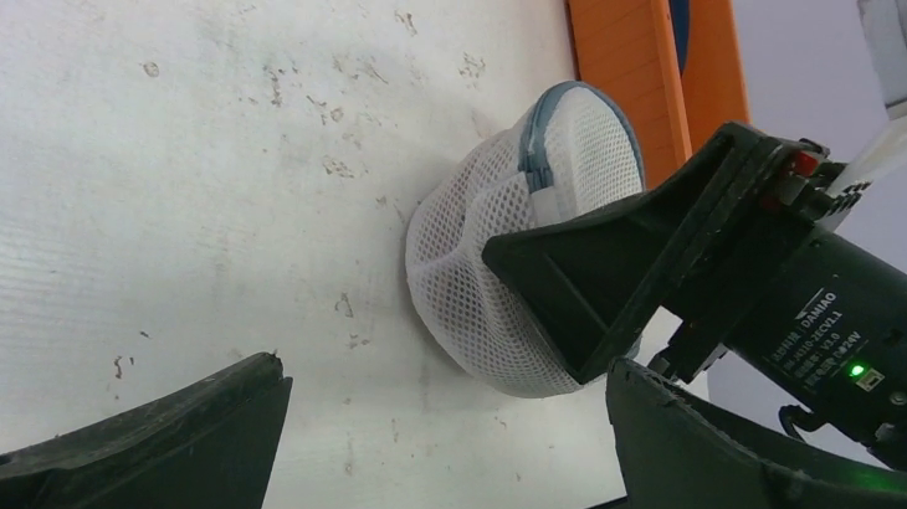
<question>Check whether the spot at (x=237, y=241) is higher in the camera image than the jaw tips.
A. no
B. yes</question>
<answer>B. yes</answer>
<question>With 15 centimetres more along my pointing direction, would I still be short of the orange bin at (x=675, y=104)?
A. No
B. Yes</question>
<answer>B. Yes</answer>
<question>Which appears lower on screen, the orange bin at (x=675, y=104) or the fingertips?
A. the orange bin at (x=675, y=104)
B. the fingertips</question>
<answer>B. the fingertips</answer>
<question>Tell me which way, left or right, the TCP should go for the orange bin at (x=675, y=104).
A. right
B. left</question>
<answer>A. right</answer>
